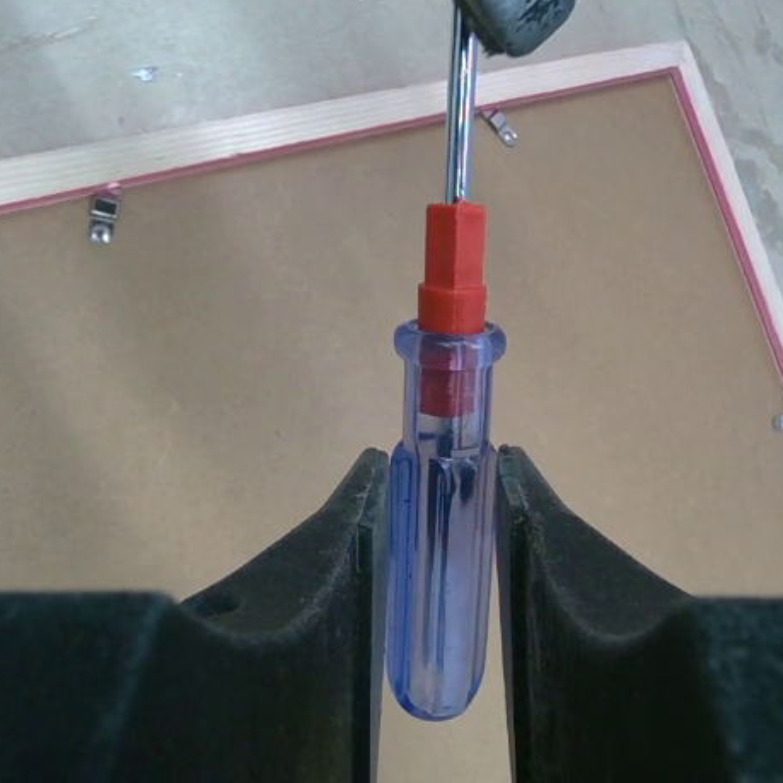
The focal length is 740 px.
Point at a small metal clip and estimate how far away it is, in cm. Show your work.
Position in the image: (110, 198)
Endpoints: (99, 242), (108, 186)
Span in the image = sqrt((108 - 99)^2 + (242 - 186)^2) = 57 px
True span: about 1.9 cm
Distance from the camera = focal length * true span / span in the image = 740 * 1.9 / 57 = 24.7 cm
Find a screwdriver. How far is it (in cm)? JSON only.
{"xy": [446, 343], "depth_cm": 12.7}
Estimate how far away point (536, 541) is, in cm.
9.4
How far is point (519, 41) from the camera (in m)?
0.11
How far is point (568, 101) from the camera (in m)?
0.35
